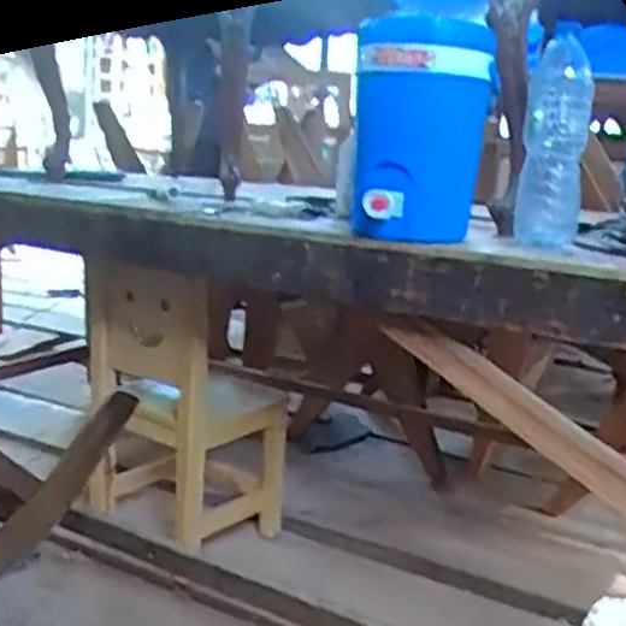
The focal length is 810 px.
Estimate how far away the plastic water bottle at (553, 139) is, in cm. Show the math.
Opposite edges: (568, 30), (541, 247)
Actual size ≈ 28.6 cm
Size in pixels = √((568 − 541)² + (247 − 30)²) = 219 px
Distance from the camera = focal length × actual size / size in pixels = 810 × 28.6 / 219 = 105.8 cm
